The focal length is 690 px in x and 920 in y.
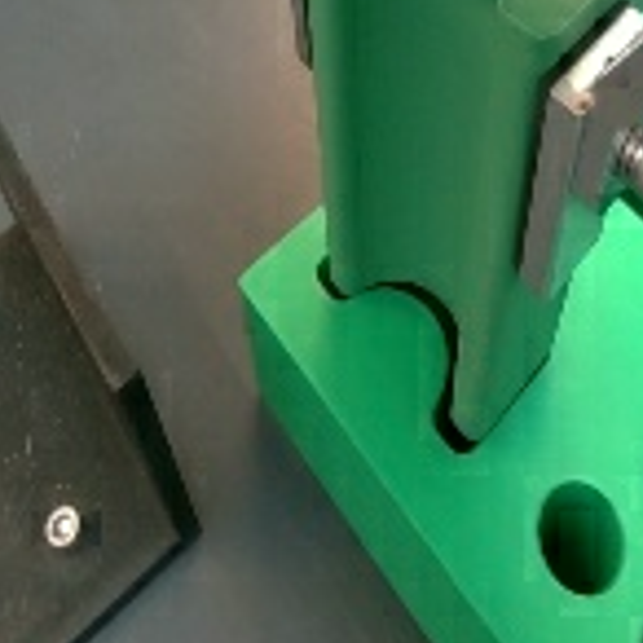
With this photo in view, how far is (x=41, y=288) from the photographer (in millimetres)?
259

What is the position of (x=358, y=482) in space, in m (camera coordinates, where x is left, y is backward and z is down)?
(-0.011, -0.193, 0.033)

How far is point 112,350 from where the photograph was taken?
0.176 meters

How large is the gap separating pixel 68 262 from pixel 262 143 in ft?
0.373

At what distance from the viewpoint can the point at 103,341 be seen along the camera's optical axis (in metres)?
0.181

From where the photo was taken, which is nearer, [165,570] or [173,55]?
[165,570]

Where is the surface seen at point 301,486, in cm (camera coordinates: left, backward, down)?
(0.6, -23.0, 4.0)

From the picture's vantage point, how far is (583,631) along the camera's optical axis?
0.515 ft

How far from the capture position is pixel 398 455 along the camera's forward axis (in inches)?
7.02

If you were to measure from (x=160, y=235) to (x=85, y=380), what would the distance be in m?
0.055

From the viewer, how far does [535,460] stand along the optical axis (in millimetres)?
175

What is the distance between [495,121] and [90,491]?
0.163 m

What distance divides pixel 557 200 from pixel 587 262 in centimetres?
9.1

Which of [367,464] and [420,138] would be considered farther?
[367,464]

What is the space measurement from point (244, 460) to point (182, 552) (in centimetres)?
2.9

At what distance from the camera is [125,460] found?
230 mm

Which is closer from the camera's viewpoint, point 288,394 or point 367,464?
point 367,464

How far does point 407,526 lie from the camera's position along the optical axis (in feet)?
0.573

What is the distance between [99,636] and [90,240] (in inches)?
4.52

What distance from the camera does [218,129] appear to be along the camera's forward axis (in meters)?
0.299

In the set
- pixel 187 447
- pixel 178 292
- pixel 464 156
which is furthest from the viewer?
pixel 178 292

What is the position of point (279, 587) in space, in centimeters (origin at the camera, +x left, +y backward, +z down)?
(1.2, -21.7, 6.1)

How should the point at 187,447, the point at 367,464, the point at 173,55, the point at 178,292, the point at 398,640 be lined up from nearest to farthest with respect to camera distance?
1. the point at 367,464
2. the point at 398,640
3. the point at 187,447
4. the point at 178,292
5. the point at 173,55
